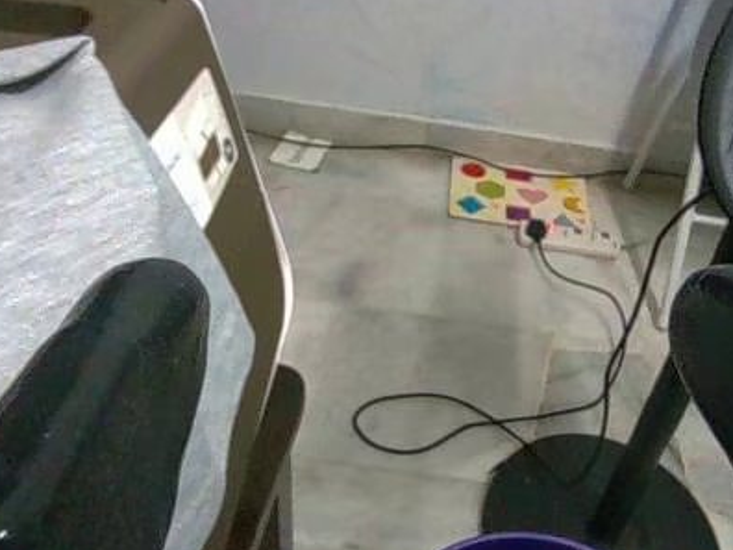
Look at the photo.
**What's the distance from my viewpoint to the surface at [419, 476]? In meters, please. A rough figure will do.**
1.00

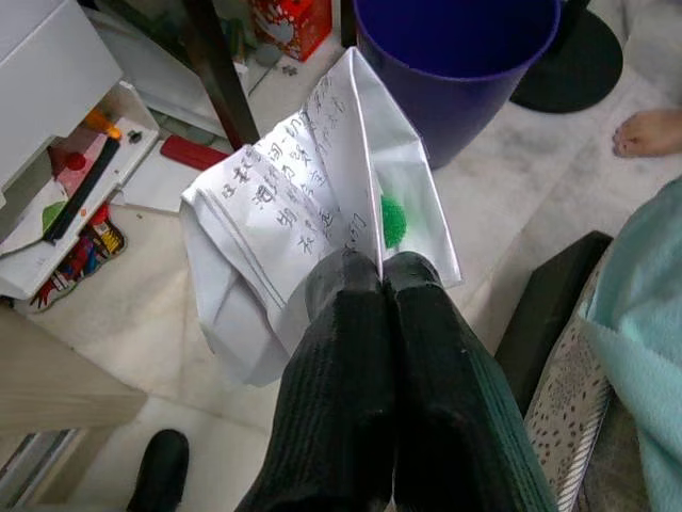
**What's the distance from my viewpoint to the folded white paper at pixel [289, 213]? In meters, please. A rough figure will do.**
0.12

